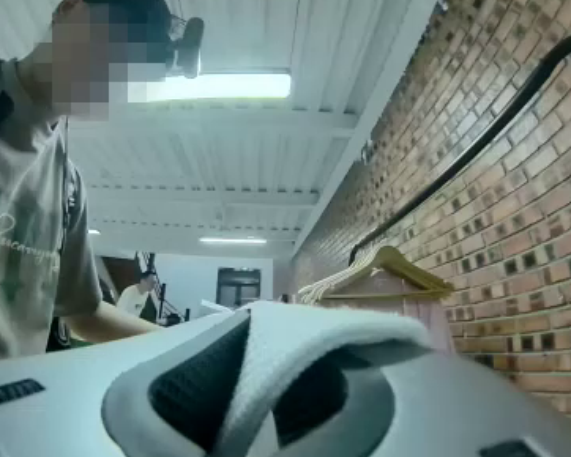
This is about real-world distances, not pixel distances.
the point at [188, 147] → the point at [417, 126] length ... 207.9 cm.
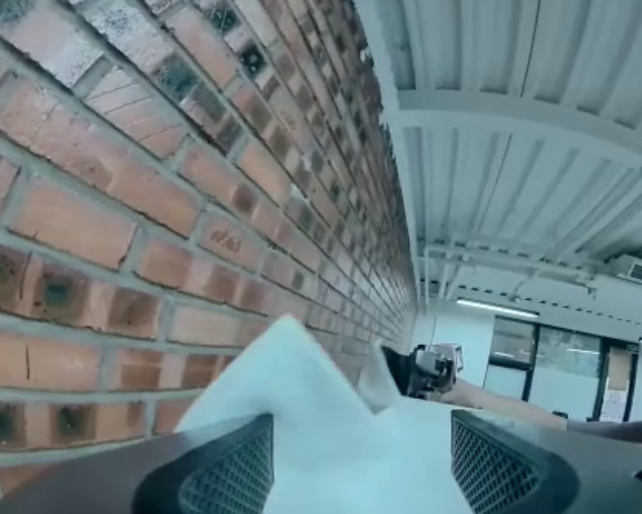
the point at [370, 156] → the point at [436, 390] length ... 69.9 cm.
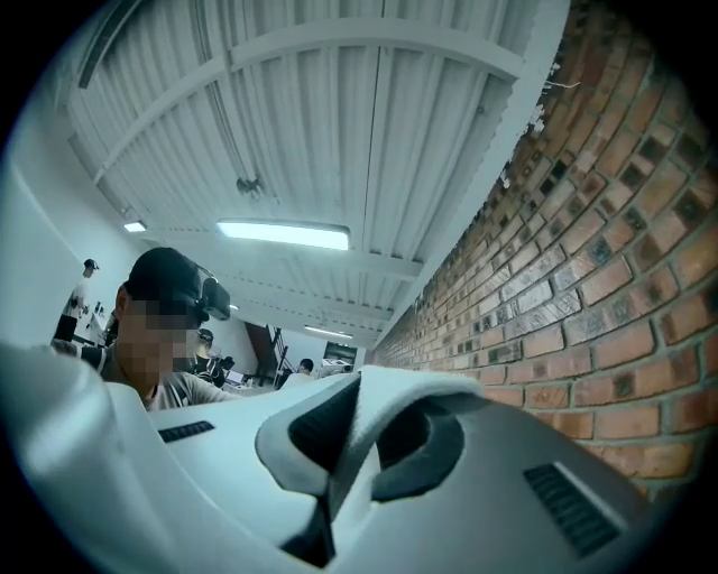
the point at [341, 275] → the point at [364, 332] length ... 233.7 cm.
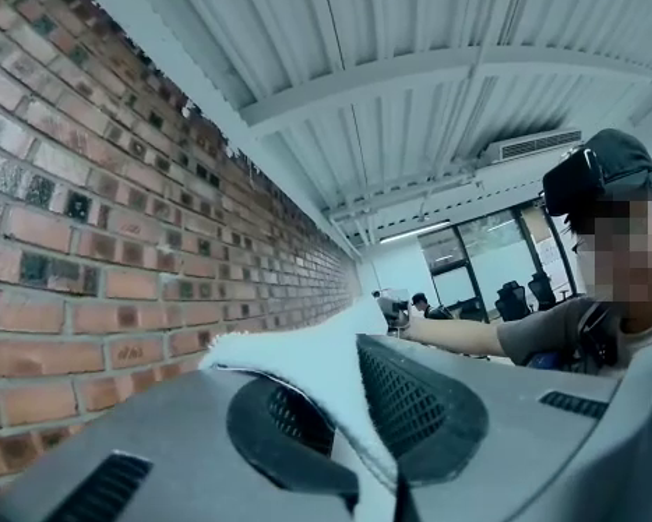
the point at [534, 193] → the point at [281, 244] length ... 576.2 cm.
